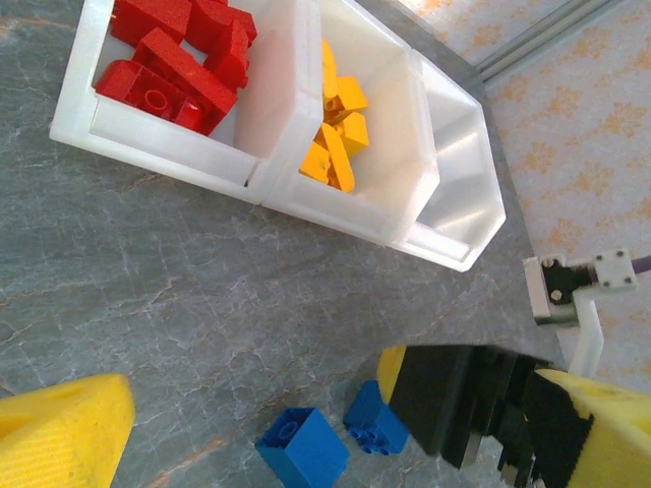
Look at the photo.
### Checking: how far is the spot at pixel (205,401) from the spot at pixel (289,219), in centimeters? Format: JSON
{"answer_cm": 14.4}

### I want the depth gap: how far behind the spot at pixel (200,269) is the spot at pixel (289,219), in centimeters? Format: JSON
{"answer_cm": 6.0}

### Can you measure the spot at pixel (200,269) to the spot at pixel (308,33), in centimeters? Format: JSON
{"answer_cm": 17.3}

